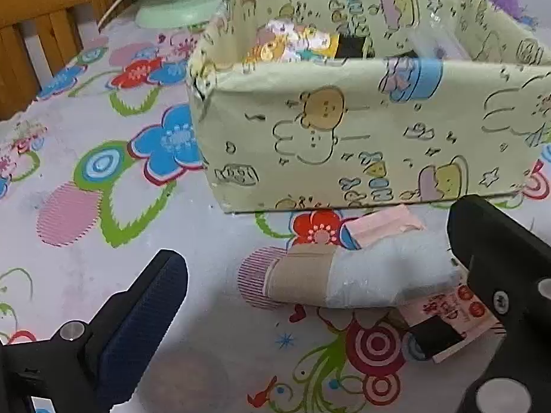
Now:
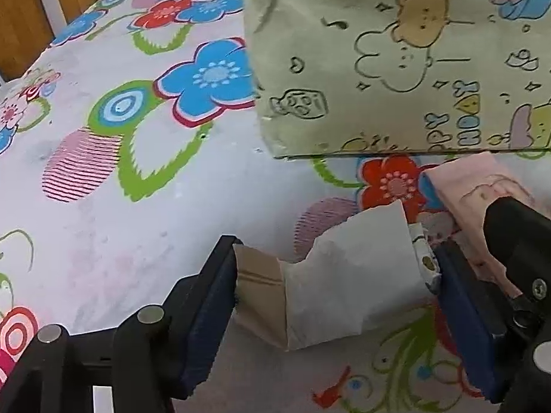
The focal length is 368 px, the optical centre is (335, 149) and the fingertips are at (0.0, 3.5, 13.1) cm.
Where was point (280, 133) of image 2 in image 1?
[226, 195]
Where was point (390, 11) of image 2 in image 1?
[297, 105]
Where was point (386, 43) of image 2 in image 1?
[297, 129]
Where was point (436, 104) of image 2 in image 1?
[347, 171]
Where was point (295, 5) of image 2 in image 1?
[223, 105]
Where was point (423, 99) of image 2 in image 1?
[335, 168]
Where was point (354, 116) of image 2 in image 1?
[280, 183]
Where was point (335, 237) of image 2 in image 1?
[264, 279]
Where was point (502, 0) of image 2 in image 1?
[391, 88]
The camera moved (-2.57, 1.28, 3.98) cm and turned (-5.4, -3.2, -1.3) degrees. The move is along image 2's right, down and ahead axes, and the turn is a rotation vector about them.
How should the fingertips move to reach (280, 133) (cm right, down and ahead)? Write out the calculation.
Match in image 1: (226, 195)
Lens distortion: too large to triangulate
Depth by eye ≈ 16.3 cm
Right of the camera = (x − centre x) × depth ÷ focal length = (280 − 335) × 16.3 ÷ 368 = -2.4 cm
Down from the camera = (y − centre y) × depth ÷ focal length = (133 − 149) × 16.3 ÷ 368 = -0.7 cm
Offset = (right, down, depth) − fingertips = (-2.4, -0.7, 16.3) − (0.0, 3.5, 13.1) = (-2.4, -4.2, 3.2) cm
Would closing now pinch that exact spot? no
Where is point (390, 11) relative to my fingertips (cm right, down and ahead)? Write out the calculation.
Match in image 1: (297, 105)
Lens distortion: small
With the camera's turn undone = (297, 105) rotated by (5.4, 3.2, 1.3) degrees = (319, 69)
Shift in x = 319 − 390 = -71 px
Pixels from centre = 319 − 335 = -16 px
Depth = (focal length × move right − pixels from centre × move ahead) ÷ shift = (368 × (-2.57) − (-16) × 3.98) ÷ (-71) = (-945.76 − (-63.68)) ÷ (-71) = -882.08 ÷ (-71) = 12.4 cm
Right of the camera ≈ 2.0 cm
Down from the camera ≈ -4.9 cm
Offset = (right, down, depth) − fingertips = (2.0, -4.9, 12.4) − (0.0, 3.5, 13.1) = (2.0, -8.4, -0.7) cm
Would closing now pinch that exact spot? no
